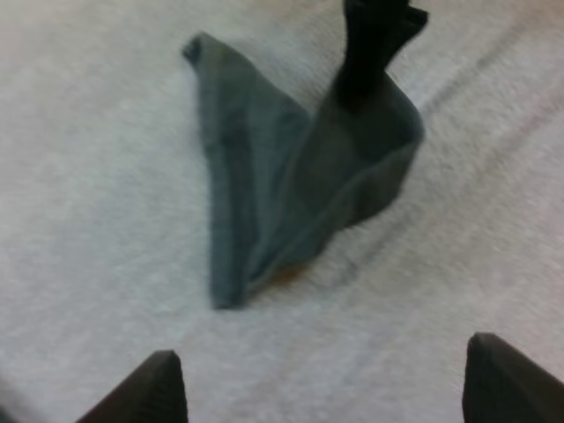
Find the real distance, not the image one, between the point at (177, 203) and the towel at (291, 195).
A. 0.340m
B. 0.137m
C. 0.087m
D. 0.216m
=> C
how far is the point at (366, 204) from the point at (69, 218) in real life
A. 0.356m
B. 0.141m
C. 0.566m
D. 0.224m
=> D
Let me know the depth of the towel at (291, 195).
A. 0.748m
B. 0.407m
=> B
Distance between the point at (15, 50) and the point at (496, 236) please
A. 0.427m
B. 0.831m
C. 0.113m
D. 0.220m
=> A
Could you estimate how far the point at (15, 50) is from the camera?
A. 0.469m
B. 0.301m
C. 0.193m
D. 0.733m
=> A
